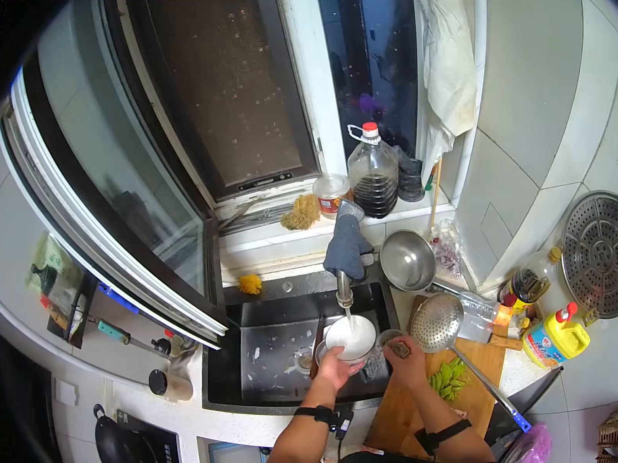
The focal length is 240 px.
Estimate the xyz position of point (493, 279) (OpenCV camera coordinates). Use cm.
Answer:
(53.1, 13.5, 52.3)

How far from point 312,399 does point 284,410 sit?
0.215 m

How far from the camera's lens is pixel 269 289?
2.578 feet

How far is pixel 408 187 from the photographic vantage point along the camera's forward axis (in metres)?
0.631

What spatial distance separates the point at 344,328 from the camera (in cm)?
58.4

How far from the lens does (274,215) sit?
2.534 feet

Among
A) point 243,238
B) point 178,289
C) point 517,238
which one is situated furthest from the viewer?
point 243,238

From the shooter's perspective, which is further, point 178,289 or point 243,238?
point 243,238

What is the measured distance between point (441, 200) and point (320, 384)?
0.626 metres

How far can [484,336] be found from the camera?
0.461 metres

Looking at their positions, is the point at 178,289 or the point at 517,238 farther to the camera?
the point at 517,238

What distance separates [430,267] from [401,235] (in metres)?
0.133

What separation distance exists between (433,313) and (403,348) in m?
0.185

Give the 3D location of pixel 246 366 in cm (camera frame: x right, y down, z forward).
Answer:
(-26.1, 52.3, 80.2)

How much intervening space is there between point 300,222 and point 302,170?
0.194 m

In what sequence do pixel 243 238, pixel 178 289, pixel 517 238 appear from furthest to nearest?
pixel 243 238 > pixel 517 238 > pixel 178 289

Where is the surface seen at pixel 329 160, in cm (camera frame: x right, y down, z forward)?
(5.5, -20.5, 66.6)

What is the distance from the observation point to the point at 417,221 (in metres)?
0.782

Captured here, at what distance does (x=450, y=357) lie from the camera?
470mm

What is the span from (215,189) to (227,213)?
10.0cm

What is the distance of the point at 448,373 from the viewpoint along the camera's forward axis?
43.6 centimetres

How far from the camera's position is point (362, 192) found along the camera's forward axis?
62.7 cm
